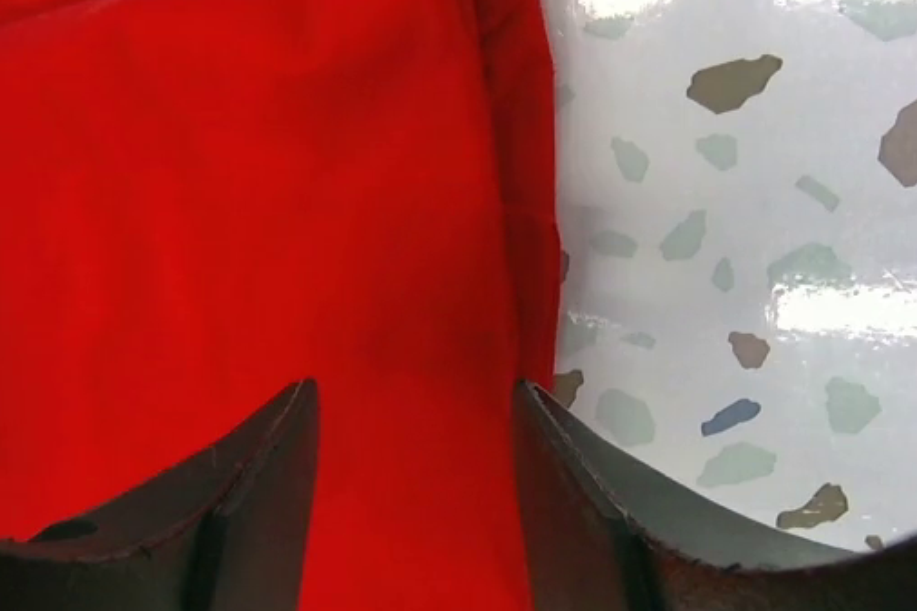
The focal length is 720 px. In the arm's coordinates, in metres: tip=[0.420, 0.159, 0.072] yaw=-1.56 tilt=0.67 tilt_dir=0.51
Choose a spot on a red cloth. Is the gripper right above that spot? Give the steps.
Red cloth: at (147, 194)
Spot straight below the gripper: (453, 355)
Offset right in the image: about -0.088 m
Offset up in the image: about 0.034 m
Image right, in the arm's axes = (cos(yaw), sin(yaw)) = (cos(-1.56), sin(-1.56)) = (0.011, -1.000)
Image up, in the arm's axes = (-sin(yaw), cos(yaw)) = (1.000, 0.011)
Move = offset right * image right + offset up * image up = -0.088 * (0.011, -1.000) + 0.034 * (1.000, 0.011) = (0.033, 0.088) m
Goal = tip + move = (0.420, 0.159) + (0.033, 0.088) = (0.453, 0.247) m
Distance to move = sqrt(0.033^2 + 0.088^2) = 0.094 m
Lined up (within 0.02 m)? 0.094 >= 0.02, so no
